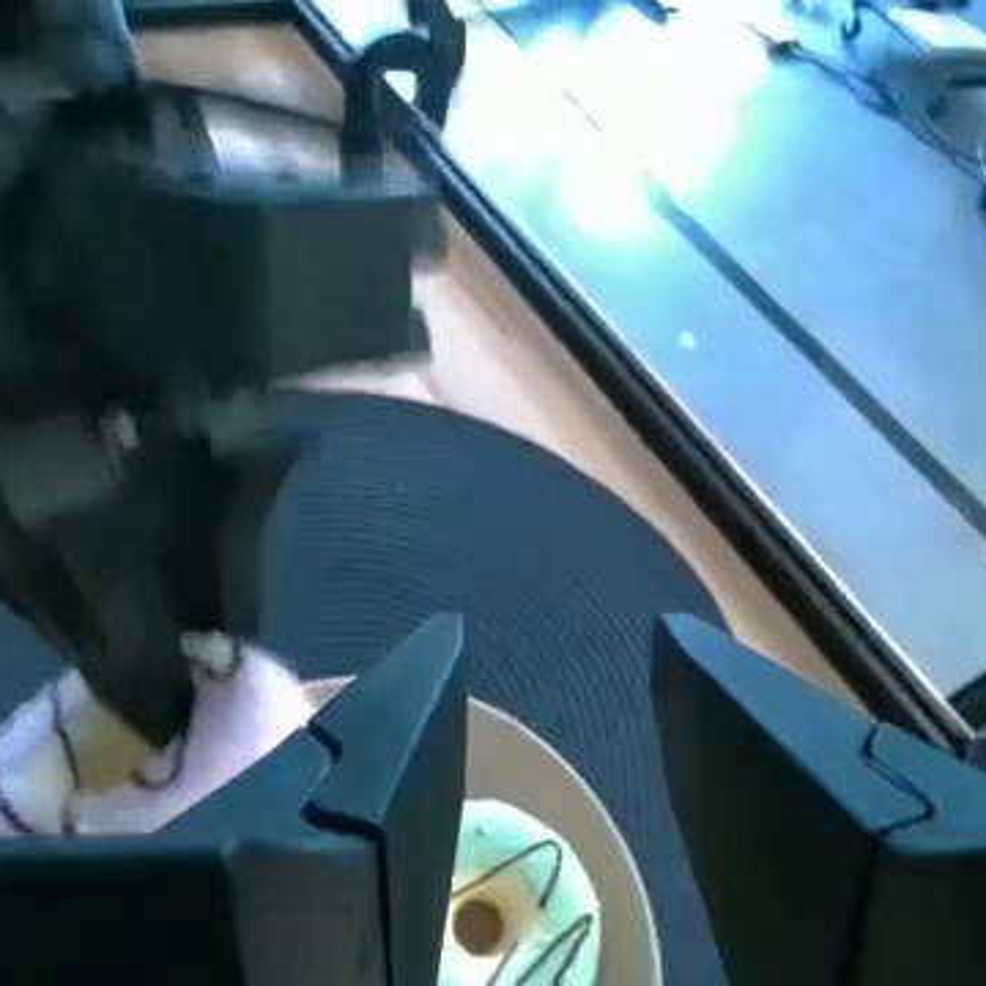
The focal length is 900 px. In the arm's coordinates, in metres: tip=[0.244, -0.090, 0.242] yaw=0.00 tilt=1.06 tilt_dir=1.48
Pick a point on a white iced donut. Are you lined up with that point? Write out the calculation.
White iced donut: at (524, 913)
Where the gripper would land if lowered vertically: below the image
Offset right in the image ≈ 0.037 m
Offset up in the image ≈ 0.028 m
Image right, in the arm's axes = (cos(yaw), sin(yaw)) = (cos(0.00), sin(0.00)) = (1.000, 0.000)
Image up, in the arm's axes = (-sin(yaw), cos(yaw)) = (0.000, 1.000)
Move = offset right * image right + offset up * image up = 0.037 * (1.000, 0.000) + 0.028 * (0.000, 1.000) = (0.037, 0.028) m
New position = tip + move = (0.244, -0.090) + (0.037, 0.028) = (0.281, -0.062) m
Length of the move = sqrt(0.037^2 + 0.028^2) = 0.046 m
Lined up (within 0.02 m)? 0.046 >= 0.02, so no
